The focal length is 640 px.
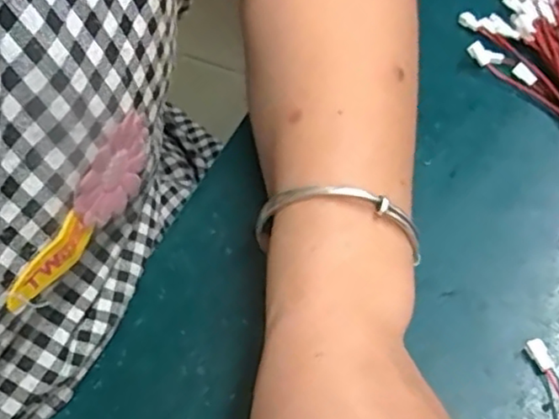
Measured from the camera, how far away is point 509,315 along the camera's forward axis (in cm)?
27.9

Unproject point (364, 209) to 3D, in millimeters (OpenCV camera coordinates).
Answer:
(32, 0, 241)

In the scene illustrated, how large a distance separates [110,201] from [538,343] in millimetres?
180

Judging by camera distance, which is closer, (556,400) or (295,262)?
(295,262)

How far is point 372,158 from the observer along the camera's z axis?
254 mm

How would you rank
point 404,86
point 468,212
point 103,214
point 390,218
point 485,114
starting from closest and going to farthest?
point 103,214
point 390,218
point 404,86
point 468,212
point 485,114

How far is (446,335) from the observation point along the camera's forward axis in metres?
0.278

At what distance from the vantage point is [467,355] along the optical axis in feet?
0.890

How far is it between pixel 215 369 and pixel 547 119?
216mm

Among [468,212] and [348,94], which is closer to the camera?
[348,94]

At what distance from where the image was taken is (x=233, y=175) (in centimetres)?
32.2

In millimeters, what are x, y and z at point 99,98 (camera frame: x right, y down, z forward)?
(-53, -32, 193)

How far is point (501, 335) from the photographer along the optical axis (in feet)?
0.899

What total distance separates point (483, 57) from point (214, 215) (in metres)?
0.173

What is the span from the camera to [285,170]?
0.260 meters

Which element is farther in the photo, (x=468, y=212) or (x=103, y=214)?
(x=468, y=212)

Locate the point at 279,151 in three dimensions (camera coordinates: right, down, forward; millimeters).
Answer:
(0, -24, 266)

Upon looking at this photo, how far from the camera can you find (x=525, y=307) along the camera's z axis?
281 millimetres

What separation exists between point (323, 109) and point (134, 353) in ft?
0.426

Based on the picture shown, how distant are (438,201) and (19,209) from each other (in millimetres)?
198

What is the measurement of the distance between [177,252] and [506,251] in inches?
6.04

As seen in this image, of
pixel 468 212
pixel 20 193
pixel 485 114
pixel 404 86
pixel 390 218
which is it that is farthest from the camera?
pixel 485 114

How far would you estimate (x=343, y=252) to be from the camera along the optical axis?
232mm
